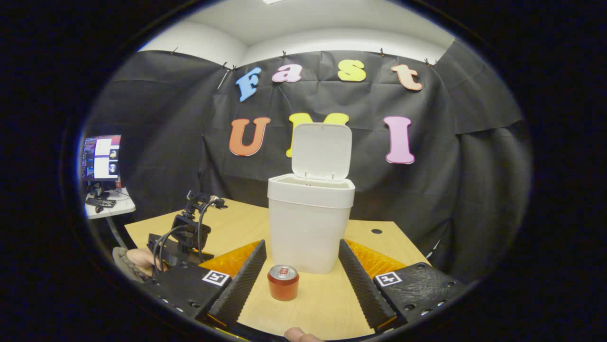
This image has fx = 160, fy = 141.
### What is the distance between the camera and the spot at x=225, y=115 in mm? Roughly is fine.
From the look of it, the spot at x=225, y=115 is 970 mm from the camera.

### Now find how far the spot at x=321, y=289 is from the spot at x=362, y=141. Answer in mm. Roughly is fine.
The spot at x=321, y=289 lies at a distance from the spot at x=362, y=141 of about 775 mm.

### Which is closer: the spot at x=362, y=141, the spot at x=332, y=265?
Of the spot at x=362, y=141 and the spot at x=332, y=265, the shallower in depth is the spot at x=332, y=265.

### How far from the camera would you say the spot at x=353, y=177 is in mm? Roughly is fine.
The spot at x=353, y=177 sits 788 mm from the camera.

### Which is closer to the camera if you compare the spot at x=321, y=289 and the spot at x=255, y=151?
Between the spot at x=321, y=289 and the spot at x=255, y=151, the one that comes first in depth is the spot at x=321, y=289.

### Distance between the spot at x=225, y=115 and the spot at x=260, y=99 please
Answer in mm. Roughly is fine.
The distance of the spot at x=225, y=115 from the spot at x=260, y=99 is about 313 mm.

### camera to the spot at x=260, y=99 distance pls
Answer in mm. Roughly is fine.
The photo places the spot at x=260, y=99 at a depth of 919 mm.

